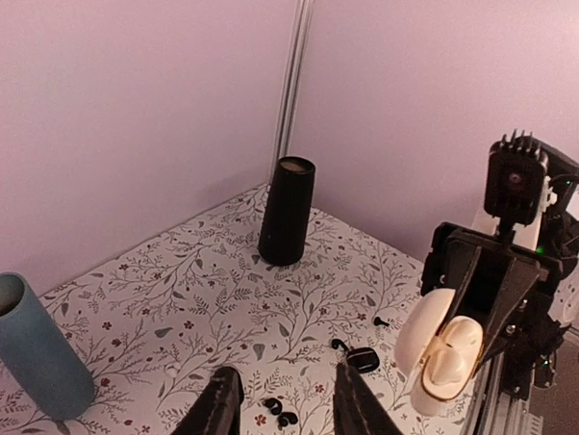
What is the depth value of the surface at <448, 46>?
57.8 centimetres
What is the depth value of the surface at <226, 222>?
76.8 centimetres
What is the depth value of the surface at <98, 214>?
53.5 centimetres
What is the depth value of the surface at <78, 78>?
39.6 centimetres
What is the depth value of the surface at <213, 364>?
46.0 centimetres
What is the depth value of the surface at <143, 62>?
47.9 centimetres
